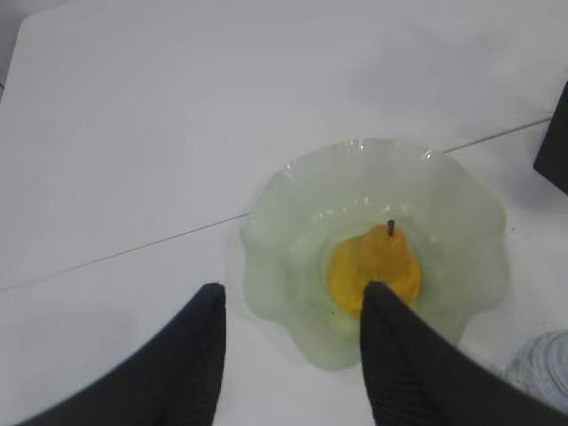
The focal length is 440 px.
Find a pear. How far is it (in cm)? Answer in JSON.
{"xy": [374, 268], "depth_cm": 32.5}
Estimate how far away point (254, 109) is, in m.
0.576
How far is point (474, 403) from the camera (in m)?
0.066
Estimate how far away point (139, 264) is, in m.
0.460
